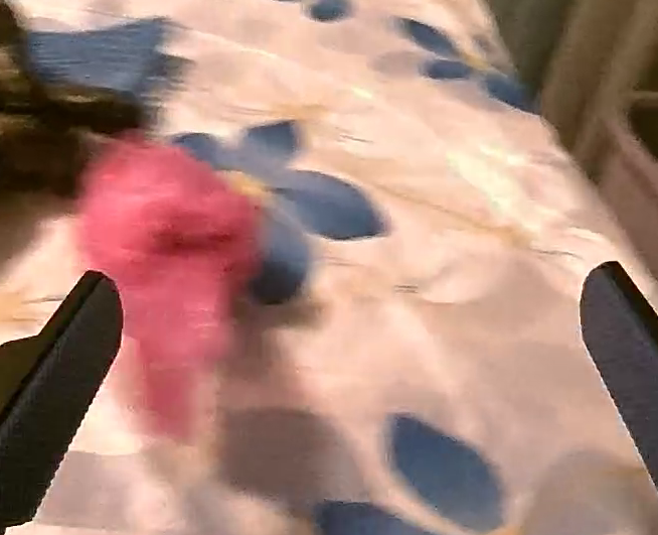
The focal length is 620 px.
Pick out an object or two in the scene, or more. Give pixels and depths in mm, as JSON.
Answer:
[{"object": "bed", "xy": [410, 176], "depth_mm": 284}, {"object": "pink crumpled scrap", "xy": [169, 237], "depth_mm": 181}]

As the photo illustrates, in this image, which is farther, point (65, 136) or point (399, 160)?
point (399, 160)

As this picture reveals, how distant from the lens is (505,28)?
0.589 meters

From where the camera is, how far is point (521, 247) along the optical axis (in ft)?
0.855

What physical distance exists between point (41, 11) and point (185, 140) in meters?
0.158

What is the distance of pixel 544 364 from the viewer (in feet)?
0.726

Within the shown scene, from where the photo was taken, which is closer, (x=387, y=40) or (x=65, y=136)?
(x=65, y=136)

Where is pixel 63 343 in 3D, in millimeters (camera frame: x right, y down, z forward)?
(-42, 14, 93)

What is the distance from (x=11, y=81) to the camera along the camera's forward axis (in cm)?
21.4

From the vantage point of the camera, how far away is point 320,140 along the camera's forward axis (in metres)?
0.292

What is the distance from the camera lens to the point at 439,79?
1.144 ft

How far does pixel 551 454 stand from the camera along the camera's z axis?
7.69 inches

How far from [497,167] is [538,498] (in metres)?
0.169

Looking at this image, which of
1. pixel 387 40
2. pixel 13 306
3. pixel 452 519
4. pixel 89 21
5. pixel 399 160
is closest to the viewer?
pixel 452 519

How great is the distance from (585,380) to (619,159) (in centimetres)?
11.8

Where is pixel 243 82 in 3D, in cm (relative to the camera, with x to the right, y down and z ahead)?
(-4.6, -9.7, 31.3)

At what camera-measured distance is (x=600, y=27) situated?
0.471 meters

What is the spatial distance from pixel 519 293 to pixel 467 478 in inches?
3.42
